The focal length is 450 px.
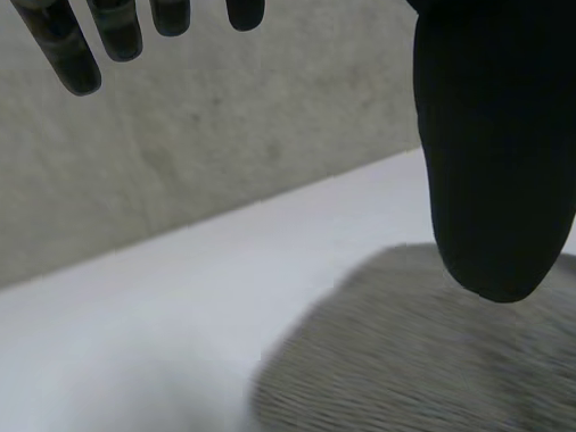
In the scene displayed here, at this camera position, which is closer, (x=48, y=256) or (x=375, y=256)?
(x=375, y=256)

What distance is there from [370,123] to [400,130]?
0.073 metres

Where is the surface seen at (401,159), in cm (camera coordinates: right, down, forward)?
(20.2, -10.1, 81.0)

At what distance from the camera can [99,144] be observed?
57.3 cm

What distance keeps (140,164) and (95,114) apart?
0.088 meters

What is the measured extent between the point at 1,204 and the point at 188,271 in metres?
0.252

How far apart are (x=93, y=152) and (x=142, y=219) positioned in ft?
0.371

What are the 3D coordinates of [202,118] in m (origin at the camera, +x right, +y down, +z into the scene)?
(-0.125, -0.142, 0.639)

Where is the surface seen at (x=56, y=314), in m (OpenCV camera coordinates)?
(-0.242, 0.103, 0.455)

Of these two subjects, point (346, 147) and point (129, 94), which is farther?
point (346, 147)

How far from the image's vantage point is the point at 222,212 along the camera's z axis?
68.0 cm

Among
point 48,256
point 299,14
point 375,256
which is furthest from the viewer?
point 299,14

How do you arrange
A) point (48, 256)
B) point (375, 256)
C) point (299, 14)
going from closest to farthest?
1. point (375, 256)
2. point (48, 256)
3. point (299, 14)

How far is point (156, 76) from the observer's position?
0.596 m

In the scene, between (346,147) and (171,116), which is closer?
(171,116)

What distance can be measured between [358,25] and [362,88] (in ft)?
0.342

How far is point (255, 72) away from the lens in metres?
0.671

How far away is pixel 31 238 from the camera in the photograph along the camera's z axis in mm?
549

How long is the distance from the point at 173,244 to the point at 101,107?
0.204 metres

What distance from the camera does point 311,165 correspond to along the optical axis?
750mm

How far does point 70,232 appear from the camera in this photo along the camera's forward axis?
1.877ft

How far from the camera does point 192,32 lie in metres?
0.610

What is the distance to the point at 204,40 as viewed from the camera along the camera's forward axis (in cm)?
62.2
